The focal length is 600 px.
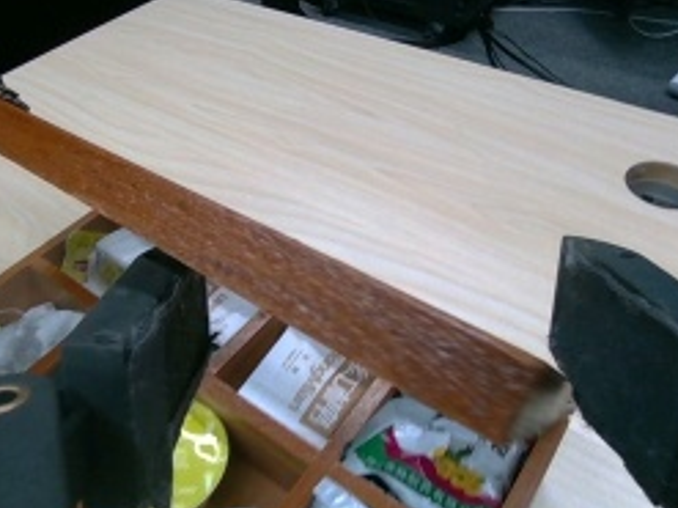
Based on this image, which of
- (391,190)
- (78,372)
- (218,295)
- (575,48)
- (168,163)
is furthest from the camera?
(575,48)

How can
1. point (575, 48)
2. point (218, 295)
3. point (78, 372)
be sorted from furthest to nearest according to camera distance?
1. point (575, 48)
2. point (218, 295)
3. point (78, 372)

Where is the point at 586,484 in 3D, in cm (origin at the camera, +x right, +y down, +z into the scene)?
(10.7, 10.0, 26.2)

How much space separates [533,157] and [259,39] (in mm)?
292

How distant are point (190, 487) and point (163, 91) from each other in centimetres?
37.2

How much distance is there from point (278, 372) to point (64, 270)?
139mm

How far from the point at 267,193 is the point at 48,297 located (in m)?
0.158

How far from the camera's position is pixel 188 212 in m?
0.082

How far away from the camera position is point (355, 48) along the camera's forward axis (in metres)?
0.544

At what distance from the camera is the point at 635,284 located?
7.5 centimetres

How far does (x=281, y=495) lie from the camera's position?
0.249 m

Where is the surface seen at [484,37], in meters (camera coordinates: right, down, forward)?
(0.428, -0.639, 1.742)

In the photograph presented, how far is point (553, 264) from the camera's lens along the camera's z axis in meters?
0.349

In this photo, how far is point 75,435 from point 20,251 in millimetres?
366

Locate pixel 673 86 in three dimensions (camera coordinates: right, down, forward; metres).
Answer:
(0.845, -0.423, 1.498)

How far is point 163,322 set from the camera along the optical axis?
0.241ft

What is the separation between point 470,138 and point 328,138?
106mm

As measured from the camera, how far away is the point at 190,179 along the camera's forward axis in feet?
1.383

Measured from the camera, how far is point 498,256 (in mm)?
356

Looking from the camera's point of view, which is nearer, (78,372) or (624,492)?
(78,372)

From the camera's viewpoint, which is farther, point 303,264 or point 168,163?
point 168,163

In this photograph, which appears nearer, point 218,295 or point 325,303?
point 325,303

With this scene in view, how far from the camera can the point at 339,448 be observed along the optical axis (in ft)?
0.730
